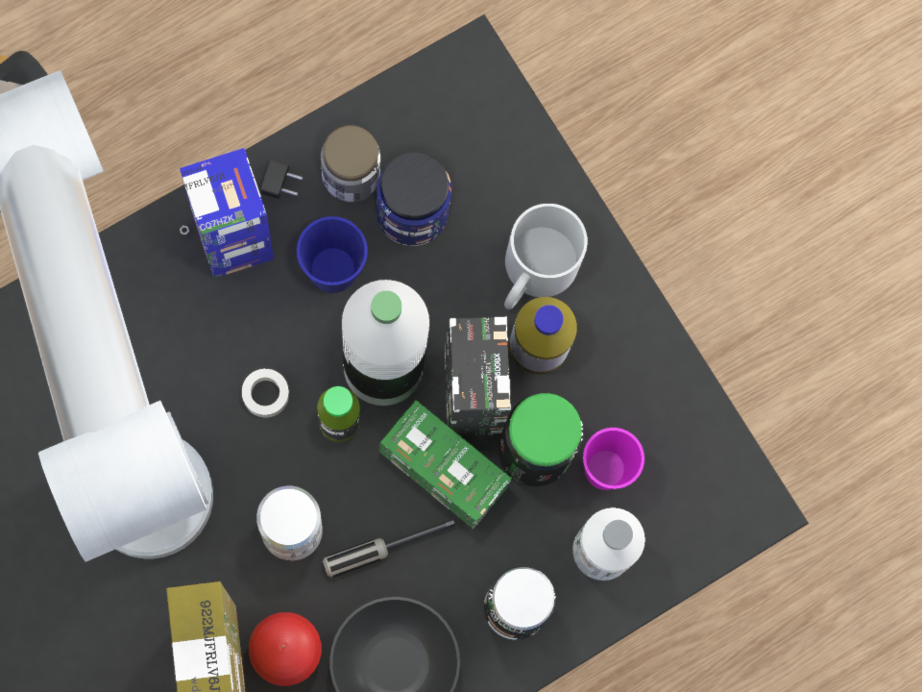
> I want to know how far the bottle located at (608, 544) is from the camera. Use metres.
2.28 metres
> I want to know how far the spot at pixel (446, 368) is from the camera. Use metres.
2.43 metres
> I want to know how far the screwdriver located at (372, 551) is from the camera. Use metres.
2.40 metres
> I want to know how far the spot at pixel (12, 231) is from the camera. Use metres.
2.03 metres
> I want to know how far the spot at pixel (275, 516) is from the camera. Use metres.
2.30 metres
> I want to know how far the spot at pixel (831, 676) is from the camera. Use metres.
3.27 metres
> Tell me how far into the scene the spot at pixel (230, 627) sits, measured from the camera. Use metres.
2.22 metres
